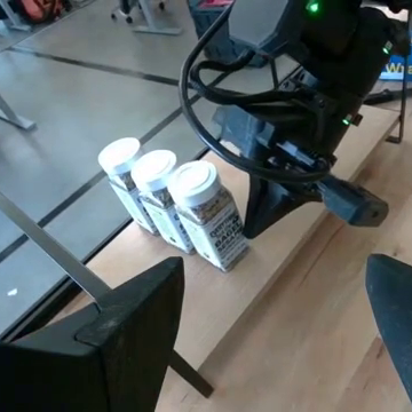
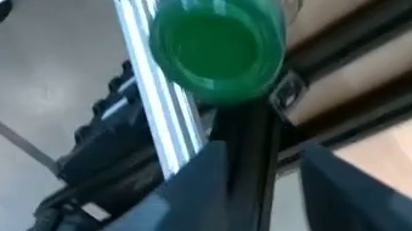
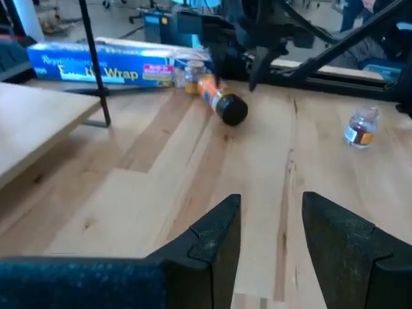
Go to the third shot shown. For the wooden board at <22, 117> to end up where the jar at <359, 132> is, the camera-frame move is 44 cm to the right, 1 cm down and 8 cm forward.
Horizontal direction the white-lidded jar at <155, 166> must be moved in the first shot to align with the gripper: right.
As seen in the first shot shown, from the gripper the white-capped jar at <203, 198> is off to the left.
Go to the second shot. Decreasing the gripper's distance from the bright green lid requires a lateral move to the left.
